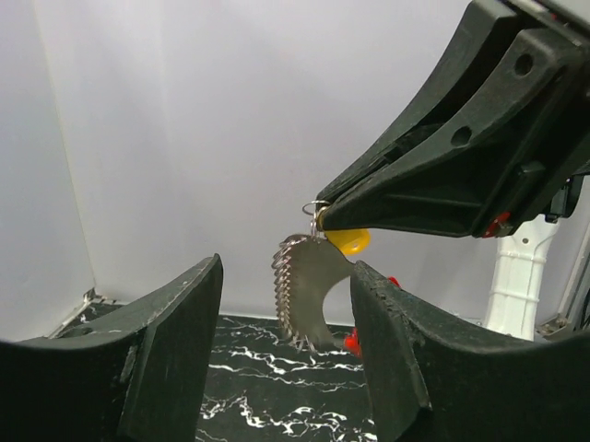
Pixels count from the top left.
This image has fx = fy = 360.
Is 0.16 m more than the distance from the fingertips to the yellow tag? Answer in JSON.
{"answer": true}
